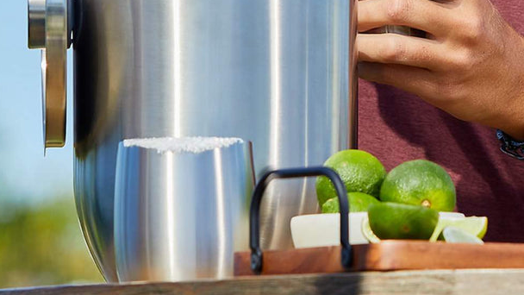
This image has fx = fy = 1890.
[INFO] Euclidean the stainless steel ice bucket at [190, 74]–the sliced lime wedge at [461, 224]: 0.2 metres
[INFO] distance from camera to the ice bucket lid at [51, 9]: 1.4 metres
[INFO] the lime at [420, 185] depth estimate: 1.3 metres
